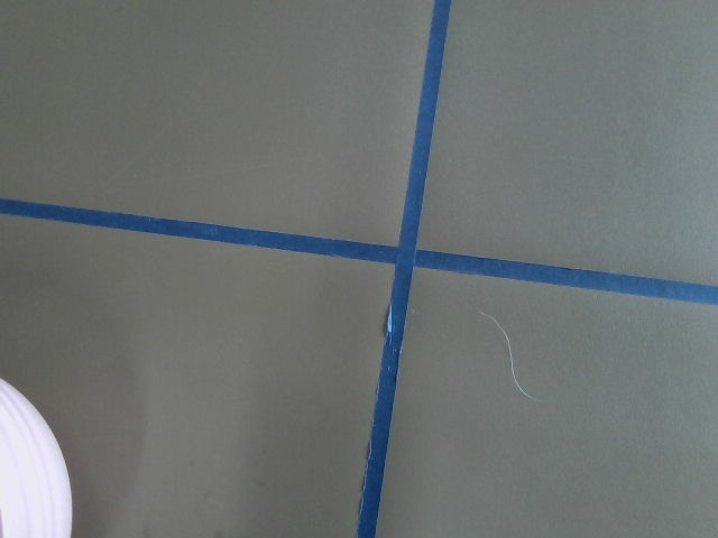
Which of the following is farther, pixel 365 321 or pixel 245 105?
pixel 245 105

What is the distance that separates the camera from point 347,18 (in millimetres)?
325

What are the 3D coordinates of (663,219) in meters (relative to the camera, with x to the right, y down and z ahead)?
(0.167, -0.027, 0.285)

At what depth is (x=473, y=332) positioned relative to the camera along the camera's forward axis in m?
0.291

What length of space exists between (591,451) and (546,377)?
4.4 cm

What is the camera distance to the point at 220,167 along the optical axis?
32.3 cm

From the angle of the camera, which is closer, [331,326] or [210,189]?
[331,326]

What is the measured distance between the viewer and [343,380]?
29.6 cm

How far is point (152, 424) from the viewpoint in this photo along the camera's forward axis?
1.009 ft

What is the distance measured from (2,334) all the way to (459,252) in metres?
0.290

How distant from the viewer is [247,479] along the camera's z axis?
296mm

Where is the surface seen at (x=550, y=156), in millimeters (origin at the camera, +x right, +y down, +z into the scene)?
(109, -64, 298)

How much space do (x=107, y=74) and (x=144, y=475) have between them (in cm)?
25.7

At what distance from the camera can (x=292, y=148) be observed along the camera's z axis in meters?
0.319

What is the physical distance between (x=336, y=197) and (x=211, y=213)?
78 mm

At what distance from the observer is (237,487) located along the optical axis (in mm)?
296

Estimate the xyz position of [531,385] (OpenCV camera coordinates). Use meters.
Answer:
(0.093, 0.064, 0.283)

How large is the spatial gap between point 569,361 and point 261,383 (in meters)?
0.173

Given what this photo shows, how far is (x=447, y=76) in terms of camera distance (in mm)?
312

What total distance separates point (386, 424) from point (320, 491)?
0.173ft

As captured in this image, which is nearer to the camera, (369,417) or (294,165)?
(369,417)
